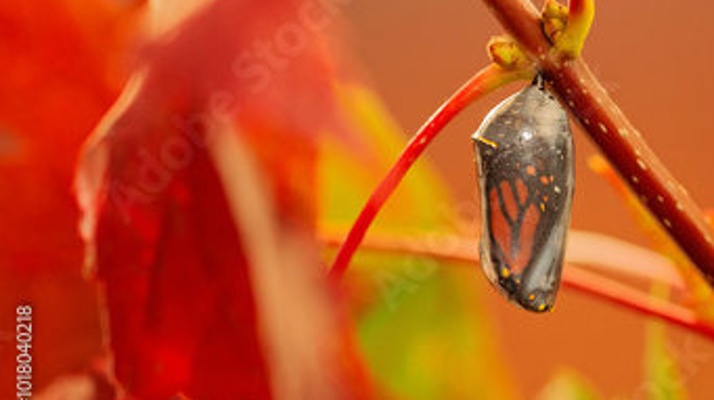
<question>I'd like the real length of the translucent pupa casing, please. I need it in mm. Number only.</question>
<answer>26</answer>
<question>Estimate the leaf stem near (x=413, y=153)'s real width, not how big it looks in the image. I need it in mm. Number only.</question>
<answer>2</answer>
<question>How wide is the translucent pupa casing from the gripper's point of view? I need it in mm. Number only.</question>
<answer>11</answer>
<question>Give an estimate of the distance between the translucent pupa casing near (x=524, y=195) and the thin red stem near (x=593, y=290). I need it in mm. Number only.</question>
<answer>49</answer>
